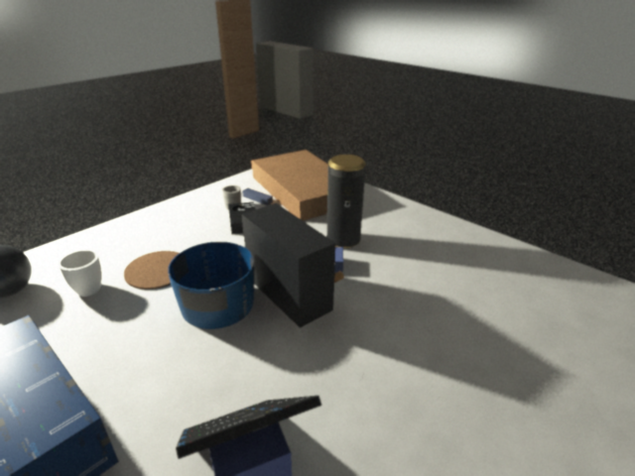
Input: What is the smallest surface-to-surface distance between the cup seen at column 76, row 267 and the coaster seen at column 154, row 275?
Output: Around 27 millimeters
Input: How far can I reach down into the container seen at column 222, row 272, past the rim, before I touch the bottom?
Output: Around 56 millimeters
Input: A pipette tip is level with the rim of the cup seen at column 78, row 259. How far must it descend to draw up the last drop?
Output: Around 42 millimeters
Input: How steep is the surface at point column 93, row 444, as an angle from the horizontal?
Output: Around 90 degrees
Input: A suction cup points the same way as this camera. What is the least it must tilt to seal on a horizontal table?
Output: Around 58 degrees
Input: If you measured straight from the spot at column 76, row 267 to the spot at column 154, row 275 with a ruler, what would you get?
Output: Around 97 millimeters
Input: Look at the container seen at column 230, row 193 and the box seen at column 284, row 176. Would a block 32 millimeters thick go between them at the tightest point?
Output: Yes
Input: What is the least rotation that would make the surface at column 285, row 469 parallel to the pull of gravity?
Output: Around 0 degrees
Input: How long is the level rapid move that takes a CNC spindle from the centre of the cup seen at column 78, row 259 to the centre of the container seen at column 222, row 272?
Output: Around 178 millimeters
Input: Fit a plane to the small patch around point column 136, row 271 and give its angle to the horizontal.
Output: Around 0 degrees
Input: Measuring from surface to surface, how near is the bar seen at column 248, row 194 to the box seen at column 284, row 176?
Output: Around 10 millimeters
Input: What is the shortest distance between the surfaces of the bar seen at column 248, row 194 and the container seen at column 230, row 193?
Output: Around 23 millimeters
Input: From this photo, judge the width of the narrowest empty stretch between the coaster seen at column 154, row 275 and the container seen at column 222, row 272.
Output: Around 32 millimeters
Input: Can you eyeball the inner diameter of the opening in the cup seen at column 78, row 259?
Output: Around 41 millimeters
